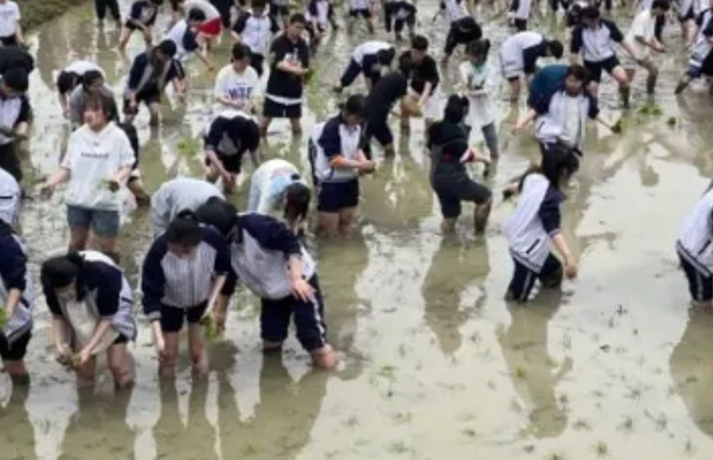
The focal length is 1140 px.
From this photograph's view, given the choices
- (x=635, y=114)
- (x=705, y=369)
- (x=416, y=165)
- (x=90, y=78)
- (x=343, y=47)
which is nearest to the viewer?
(x=705, y=369)

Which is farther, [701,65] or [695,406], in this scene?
[701,65]

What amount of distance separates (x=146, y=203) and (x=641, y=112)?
6.81 m

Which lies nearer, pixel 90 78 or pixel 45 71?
pixel 90 78

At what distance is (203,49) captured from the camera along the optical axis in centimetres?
1305

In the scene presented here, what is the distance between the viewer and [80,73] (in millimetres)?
9661

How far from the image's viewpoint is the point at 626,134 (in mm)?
12771

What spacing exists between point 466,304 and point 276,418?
2.03 m

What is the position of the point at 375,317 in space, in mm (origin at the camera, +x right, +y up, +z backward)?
(128, -571, -7613)

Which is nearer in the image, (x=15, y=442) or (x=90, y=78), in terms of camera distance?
(x=15, y=442)

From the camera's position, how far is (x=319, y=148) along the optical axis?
877cm

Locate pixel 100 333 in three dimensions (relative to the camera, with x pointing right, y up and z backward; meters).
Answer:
(-1.36, -0.54, -6.15)

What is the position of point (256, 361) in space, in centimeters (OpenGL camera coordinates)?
(-60, -78, -693)

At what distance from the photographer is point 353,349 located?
281 inches

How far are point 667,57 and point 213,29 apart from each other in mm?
7525

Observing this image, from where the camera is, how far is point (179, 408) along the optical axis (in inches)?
249

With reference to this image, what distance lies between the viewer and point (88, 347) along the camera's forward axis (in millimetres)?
6108

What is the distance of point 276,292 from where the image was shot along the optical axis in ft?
22.0

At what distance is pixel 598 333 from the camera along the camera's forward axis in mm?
7367

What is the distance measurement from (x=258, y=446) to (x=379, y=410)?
74 cm

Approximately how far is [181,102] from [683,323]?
7654 millimetres

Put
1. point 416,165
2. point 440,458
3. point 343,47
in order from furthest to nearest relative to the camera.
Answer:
point 343,47 → point 416,165 → point 440,458

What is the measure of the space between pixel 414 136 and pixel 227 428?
6687mm
